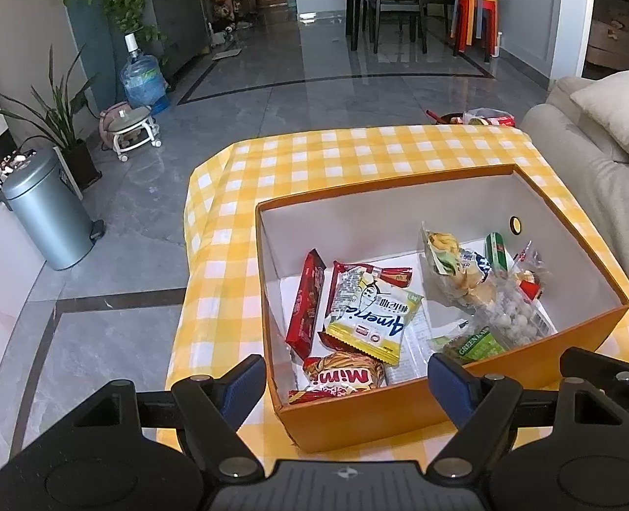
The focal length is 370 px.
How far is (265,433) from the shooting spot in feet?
0.986

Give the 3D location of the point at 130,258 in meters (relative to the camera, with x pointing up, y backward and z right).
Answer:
(-0.005, -1.118, -0.617)

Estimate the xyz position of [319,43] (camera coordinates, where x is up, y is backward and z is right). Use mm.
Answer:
(1842, -2807, 11)

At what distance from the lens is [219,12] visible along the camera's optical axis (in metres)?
3.841

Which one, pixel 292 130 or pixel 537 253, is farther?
pixel 292 130

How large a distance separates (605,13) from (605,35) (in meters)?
0.322

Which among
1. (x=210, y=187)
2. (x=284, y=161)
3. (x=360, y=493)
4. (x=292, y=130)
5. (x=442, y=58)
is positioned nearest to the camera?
(x=360, y=493)

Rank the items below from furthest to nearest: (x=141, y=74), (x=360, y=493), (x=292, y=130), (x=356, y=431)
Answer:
(x=141, y=74), (x=292, y=130), (x=356, y=431), (x=360, y=493)

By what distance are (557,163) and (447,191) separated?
0.547 m

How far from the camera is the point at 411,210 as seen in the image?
38.7 cm

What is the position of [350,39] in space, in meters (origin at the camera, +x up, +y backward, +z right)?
(1.799, -2.660, 0.263)

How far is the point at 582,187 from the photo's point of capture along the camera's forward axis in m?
0.615

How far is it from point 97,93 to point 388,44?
2226 millimetres

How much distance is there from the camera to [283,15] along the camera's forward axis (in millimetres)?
4094

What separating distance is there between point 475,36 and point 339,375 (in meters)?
2.751

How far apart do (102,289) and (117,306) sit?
0.120 m

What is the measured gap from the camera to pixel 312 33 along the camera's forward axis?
3208mm

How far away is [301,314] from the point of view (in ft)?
1.162

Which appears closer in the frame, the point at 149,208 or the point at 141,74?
the point at 149,208

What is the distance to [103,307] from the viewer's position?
3.217 feet

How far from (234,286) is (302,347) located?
0.448 feet

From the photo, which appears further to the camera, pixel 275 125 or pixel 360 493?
pixel 275 125

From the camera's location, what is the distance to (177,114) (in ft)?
6.576
